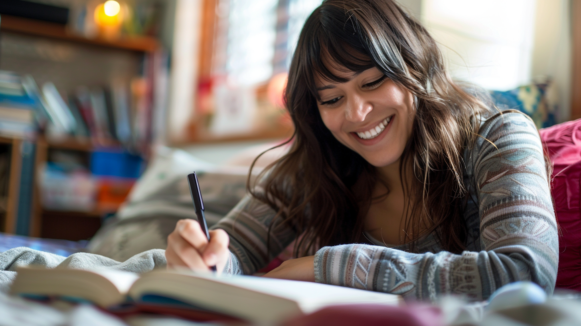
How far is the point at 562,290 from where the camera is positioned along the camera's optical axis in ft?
2.41

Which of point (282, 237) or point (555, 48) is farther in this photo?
point (555, 48)

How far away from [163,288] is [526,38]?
139 centimetres

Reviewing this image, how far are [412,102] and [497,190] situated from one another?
0.26m

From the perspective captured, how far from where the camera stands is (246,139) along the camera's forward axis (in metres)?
2.27

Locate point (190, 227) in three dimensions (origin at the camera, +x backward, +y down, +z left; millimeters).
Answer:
(-622, 85, 131)

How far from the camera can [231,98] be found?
247cm

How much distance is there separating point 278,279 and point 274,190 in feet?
1.31

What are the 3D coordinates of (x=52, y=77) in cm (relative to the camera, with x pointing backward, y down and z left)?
(-270, -48, 135)

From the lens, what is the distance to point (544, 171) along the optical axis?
2.34 feet

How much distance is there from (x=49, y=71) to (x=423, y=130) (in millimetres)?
2485

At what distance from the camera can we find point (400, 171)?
95 cm

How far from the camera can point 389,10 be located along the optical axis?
867mm

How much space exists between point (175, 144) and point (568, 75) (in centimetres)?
210

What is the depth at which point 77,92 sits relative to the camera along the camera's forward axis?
270cm

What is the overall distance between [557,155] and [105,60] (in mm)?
2582

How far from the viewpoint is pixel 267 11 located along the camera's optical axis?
96.6 inches

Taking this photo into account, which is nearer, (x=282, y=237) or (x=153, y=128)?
(x=282, y=237)

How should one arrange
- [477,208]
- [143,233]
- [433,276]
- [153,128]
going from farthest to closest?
[153,128] > [143,233] > [477,208] > [433,276]

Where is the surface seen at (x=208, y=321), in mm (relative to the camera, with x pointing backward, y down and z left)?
(-398, 133, 69)

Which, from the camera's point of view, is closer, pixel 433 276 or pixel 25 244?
pixel 433 276

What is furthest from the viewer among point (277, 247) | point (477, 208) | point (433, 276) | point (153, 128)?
point (153, 128)

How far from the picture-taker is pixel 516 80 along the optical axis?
1461 mm
